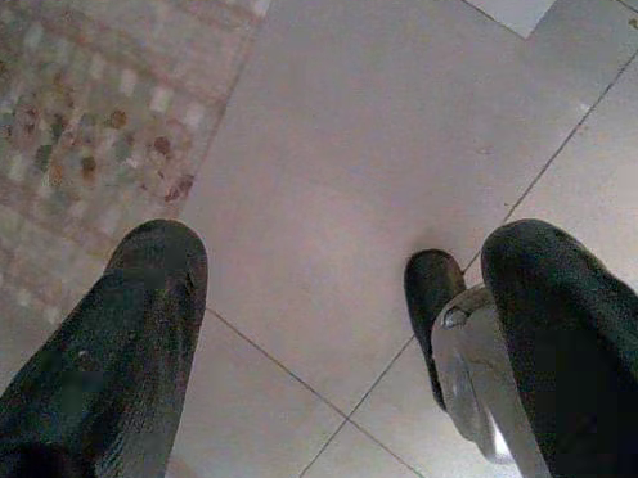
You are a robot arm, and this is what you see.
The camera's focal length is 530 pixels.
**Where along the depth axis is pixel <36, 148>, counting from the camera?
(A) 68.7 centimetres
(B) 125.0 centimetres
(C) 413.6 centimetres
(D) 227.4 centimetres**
A

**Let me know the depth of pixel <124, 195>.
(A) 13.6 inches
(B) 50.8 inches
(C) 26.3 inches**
C

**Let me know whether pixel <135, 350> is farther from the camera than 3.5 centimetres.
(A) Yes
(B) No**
A

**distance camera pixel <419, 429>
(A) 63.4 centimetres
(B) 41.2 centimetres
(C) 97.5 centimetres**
A

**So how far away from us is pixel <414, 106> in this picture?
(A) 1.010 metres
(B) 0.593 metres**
B

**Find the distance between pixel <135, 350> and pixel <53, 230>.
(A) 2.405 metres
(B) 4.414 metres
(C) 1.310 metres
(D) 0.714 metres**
D

